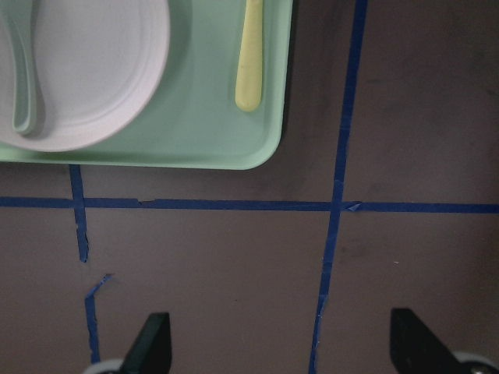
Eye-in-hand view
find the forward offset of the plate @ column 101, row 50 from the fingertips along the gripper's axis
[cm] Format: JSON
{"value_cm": 15}
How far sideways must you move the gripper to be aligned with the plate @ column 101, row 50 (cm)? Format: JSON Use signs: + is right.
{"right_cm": -13}
